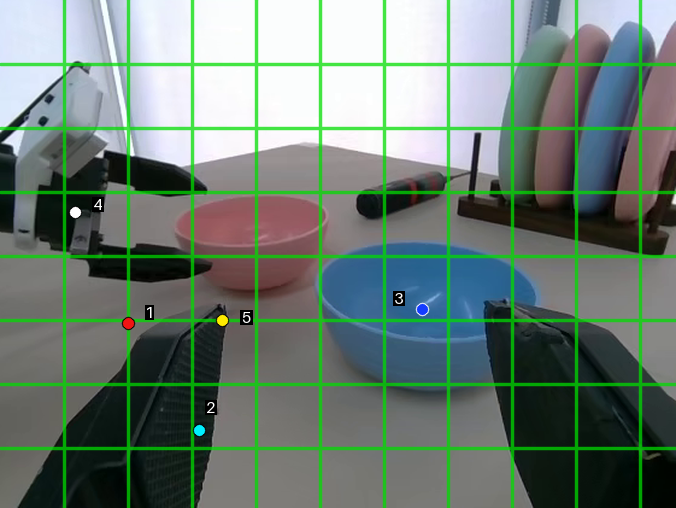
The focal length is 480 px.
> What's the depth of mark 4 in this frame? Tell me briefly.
Mark 4 sits 0.287 meters from the camera.
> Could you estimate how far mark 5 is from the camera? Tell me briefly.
The camera depth at mark 5 is 0.100 meters.
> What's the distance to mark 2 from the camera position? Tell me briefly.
The z-distance from the camera to mark 2 is 0.079 meters.
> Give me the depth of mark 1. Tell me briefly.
The range from the camera to mark 1 is 0.354 meters.
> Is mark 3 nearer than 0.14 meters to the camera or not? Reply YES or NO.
NO
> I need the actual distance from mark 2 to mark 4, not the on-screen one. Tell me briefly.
As the crow flies, mark 2 to mark 4 is 0.257 meters.
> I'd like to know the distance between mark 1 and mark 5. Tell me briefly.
The straight-line distance between mark 1 and mark 5 is 0.291 meters.
